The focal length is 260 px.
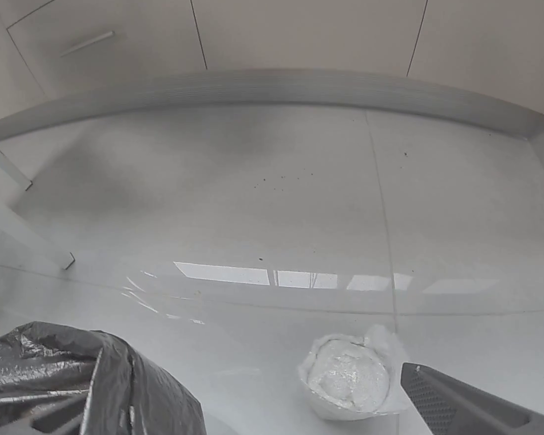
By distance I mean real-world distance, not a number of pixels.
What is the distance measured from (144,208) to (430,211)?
491mm

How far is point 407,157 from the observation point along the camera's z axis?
0.46 metres

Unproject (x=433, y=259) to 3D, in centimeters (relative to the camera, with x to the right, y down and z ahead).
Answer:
(24.1, 5.9, 34.1)

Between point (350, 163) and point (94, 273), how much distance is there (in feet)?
1.57

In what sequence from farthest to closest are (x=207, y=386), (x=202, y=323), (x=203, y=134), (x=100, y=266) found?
1. (x=203, y=134)
2. (x=100, y=266)
3. (x=202, y=323)
4. (x=207, y=386)

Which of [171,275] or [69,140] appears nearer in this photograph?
[171,275]

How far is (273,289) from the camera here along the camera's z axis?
1.093 feet

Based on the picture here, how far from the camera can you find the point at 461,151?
0.47m

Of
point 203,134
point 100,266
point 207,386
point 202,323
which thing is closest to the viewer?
point 207,386

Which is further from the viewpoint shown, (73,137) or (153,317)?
(73,137)

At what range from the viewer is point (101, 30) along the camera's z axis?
38.8 cm

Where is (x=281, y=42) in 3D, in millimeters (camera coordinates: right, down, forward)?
(17, -310, 412)

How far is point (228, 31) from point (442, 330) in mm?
577

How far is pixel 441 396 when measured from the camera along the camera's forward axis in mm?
59

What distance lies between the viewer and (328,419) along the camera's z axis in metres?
0.24

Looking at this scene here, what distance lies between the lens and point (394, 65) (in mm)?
413

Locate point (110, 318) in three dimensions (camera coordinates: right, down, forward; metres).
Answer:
(-0.236, 0.142, 0.317)

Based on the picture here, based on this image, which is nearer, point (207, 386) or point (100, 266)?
point (207, 386)

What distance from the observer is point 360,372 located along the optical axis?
0.643ft

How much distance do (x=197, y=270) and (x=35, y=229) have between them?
1.314ft

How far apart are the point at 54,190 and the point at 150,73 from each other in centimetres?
33.6

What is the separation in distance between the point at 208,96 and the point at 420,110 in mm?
497

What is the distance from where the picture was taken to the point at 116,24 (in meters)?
0.38
